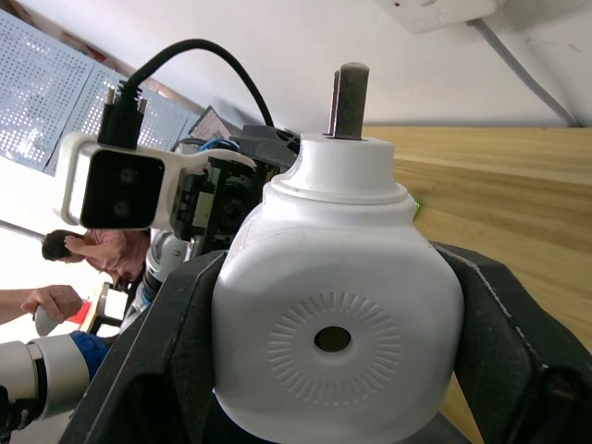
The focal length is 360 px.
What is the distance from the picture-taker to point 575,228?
0.944 feet

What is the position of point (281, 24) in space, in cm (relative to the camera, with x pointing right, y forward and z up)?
(-1.9, 44.5, 24.5)

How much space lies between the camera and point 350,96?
0.272ft

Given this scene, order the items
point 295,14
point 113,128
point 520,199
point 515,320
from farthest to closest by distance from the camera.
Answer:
point 295,14 → point 520,199 → point 113,128 → point 515,320

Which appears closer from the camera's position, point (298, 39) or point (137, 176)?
point (137, 176)

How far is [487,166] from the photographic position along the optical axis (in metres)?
0.383

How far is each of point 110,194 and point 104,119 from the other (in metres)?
0.038

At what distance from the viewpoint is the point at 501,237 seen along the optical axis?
339 millimetres

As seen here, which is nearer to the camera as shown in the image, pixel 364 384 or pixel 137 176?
pixel 364 384

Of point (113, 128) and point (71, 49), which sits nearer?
point (113, 128)

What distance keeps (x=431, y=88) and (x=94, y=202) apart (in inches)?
14.46

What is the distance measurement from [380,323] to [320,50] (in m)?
0.448

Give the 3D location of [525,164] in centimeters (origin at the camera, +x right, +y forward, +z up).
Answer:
(22.2, 34.6, 5.5)

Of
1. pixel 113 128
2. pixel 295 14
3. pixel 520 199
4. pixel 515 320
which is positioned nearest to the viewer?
pixel 515 320

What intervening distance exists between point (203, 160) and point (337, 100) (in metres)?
0.131

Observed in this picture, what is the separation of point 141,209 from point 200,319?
13.0cm

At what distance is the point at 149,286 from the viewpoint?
327 millimetres

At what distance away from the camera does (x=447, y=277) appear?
0.077 m

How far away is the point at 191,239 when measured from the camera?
0.657ft

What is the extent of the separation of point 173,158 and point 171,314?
5.56 inches

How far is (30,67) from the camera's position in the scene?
110.2 centimetres

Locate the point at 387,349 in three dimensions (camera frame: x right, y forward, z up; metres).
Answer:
(0.020, 0.079, -0.028)

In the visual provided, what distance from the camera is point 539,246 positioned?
0.307 metres
